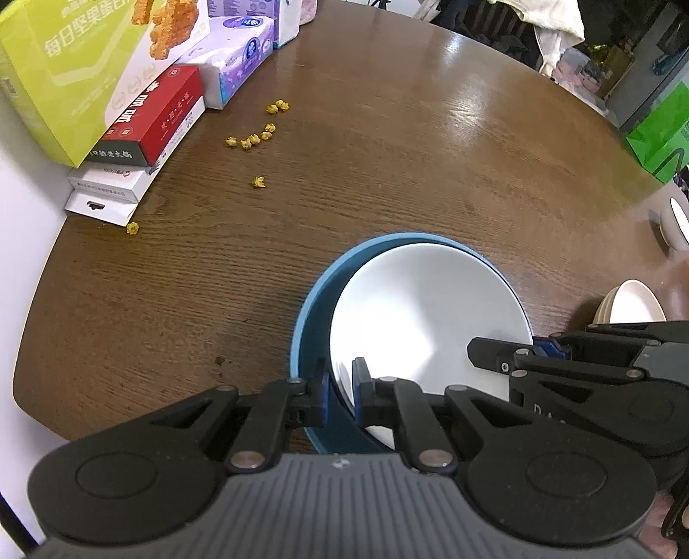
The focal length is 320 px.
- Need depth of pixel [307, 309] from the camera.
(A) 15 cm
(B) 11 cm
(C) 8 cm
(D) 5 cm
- A
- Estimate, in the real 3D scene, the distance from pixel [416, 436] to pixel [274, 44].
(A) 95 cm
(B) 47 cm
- B
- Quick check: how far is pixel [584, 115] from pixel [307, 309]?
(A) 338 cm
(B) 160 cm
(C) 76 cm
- C
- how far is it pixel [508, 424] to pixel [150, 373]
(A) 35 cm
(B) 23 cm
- B
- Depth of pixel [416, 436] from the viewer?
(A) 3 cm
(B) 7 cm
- B
